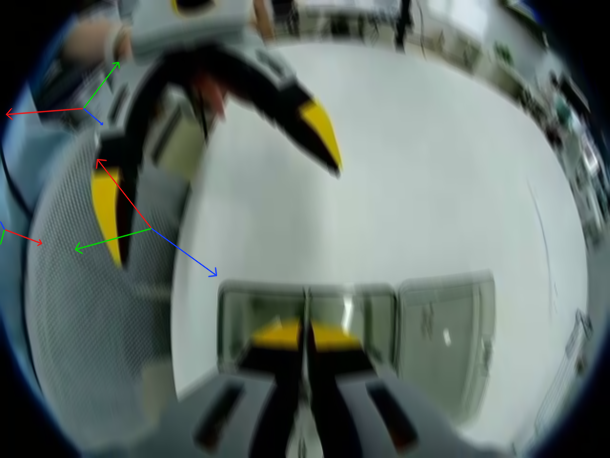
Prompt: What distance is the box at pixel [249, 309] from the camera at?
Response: 159 mm

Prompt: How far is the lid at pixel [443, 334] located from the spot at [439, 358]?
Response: 21 mm

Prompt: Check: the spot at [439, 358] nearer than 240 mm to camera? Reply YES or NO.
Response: YES

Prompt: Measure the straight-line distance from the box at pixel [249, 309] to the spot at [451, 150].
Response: 314 mm

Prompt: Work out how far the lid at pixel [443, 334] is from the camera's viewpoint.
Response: 119 mm

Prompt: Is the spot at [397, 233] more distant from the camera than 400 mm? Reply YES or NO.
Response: NO

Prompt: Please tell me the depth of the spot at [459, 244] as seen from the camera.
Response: 168 mm

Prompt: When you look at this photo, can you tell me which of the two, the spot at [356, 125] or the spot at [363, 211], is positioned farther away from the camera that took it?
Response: The spot at [356, 125]

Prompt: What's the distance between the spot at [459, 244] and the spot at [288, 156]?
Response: 211 mm

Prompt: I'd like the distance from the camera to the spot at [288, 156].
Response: 210 mm

